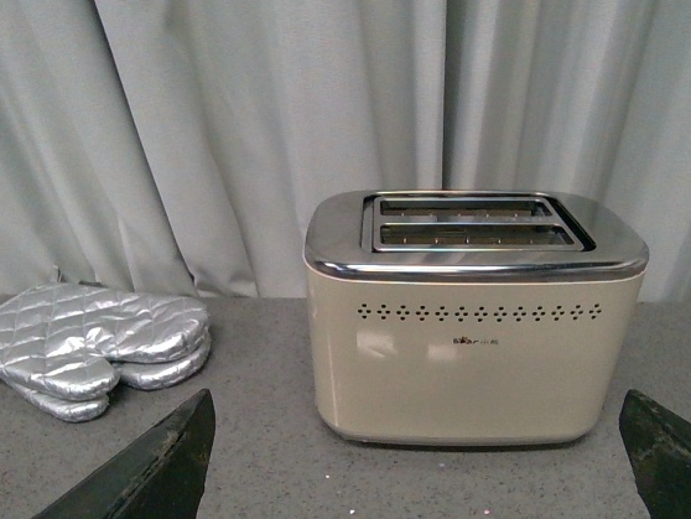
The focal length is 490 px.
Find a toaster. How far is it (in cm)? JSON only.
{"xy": [469, 311], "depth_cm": 33.8}
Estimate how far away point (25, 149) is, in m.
0.554
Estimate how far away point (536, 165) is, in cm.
58.6
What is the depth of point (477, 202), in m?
0.435
